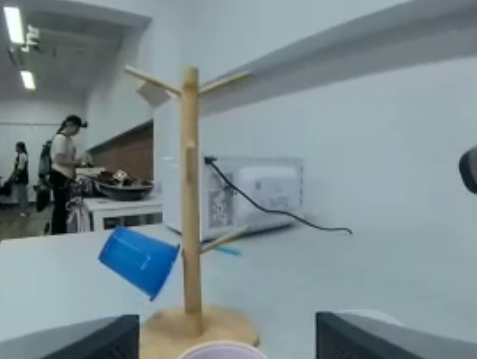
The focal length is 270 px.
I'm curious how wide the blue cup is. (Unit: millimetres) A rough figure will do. 52 mm
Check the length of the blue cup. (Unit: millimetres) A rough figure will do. 73 mm
